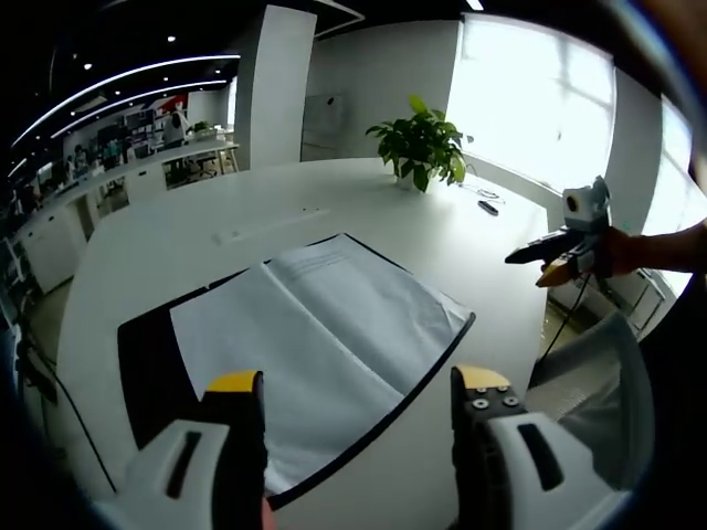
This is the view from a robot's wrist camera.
(1) Tell me the distance between the camera and the folder at pixel column 322, row 330.
A. 6.1 inches
B. 11.1 inches
C. 3.3 inches
Solution: B
(2) Depth of the spot at column 407, row 273 from the viewer?
A. 15.8 inches
B. 27.5 inches
C. 9.1 inches
D. 47.8 inches
Solution: A
(3) Where along the depth axis is the spot at column 440, row 103, counting from the camera?
A. 19.4 inches
B. 38.9 inches
C. 78.0 inches
Solution: C
(4) For this photo, is the spot at column 320, row 149 or the spot at column 512, row 406 closer to the camera?
A. the spot at column 320, row 149
B. the spot at column 512, row 406
Solution: B
(5) If I drew a straight line from the folder at pixel column 322, row 330 to the spot at column 512, row 406, how long would it be?
A. 2.8 inches
B. 4.3 inches
C. 6.4 inches
D. 9.6 inches
Solution: D
(6) Which object, the spot at column 438, row 198 or the spot at column 329, row 271, has more distance to the camera?
A. the spot at column 329, row 271
B. the spot at column 438, row 198
Solution: B
